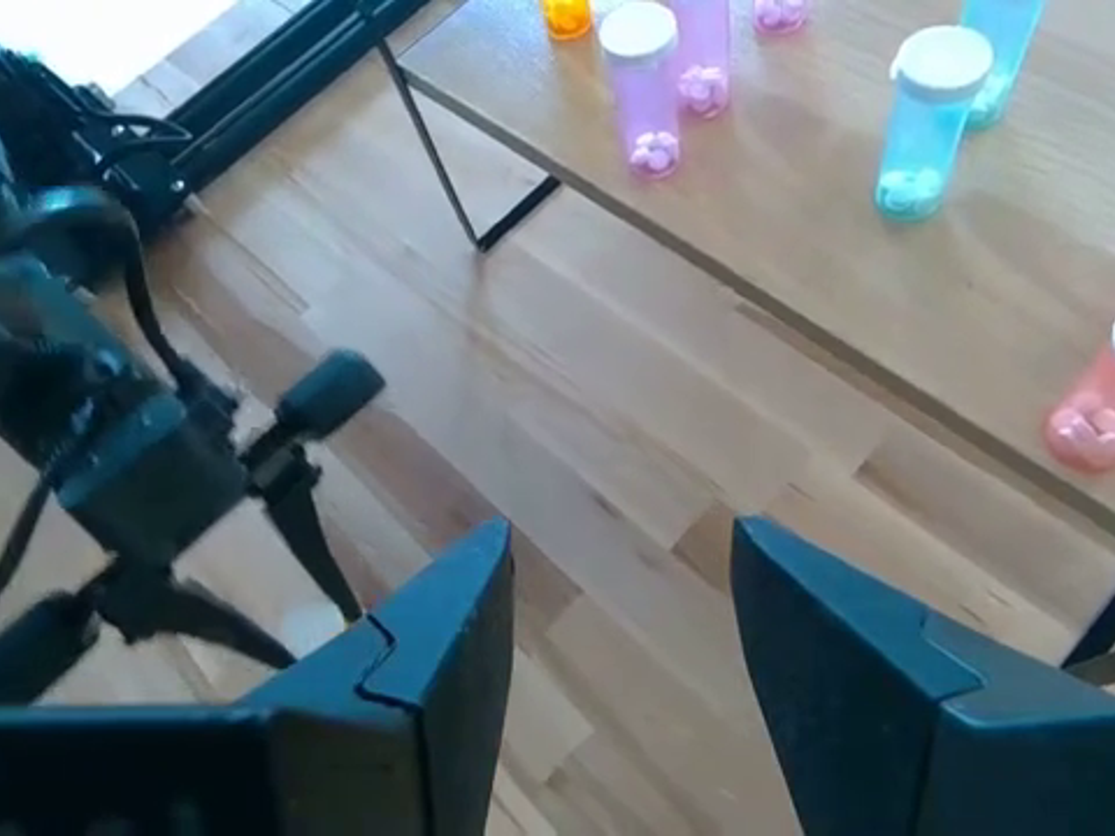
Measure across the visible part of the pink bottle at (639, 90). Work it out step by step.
Real size ≈ 2.3 cm
Edge pixels: (614, 96), (675, 83)
Apparent size = √((675 - 614)² + (96 - 83)²) = 62 px
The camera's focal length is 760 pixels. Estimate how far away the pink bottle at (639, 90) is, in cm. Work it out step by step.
Distance from the camera = focal length · real size / apparent size = 760 · 2.3 / 62 = 28.2 cm
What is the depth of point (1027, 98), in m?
0.287
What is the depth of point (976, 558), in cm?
35.7
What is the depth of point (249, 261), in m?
0.548
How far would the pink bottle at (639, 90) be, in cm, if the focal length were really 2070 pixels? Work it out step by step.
Distance from the camera = focal length · real size / apparent size = 2070 · 2.3 / 62 = 76.8 cm
